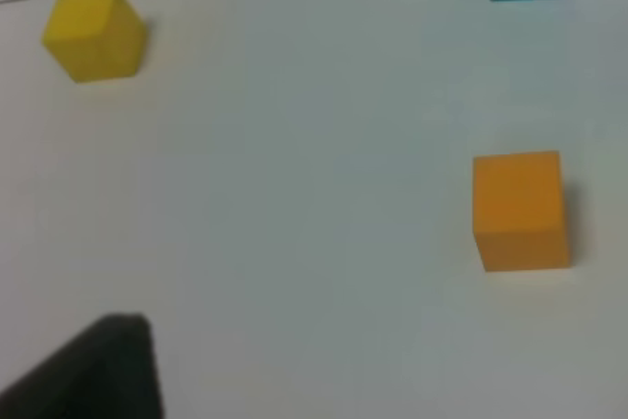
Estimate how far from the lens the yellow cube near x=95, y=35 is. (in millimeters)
484 millimeters
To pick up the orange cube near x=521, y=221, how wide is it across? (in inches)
1.6 inches
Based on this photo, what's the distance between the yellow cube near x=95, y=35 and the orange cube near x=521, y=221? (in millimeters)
280 millimeters
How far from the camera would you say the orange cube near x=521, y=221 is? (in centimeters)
35.8 centimeters
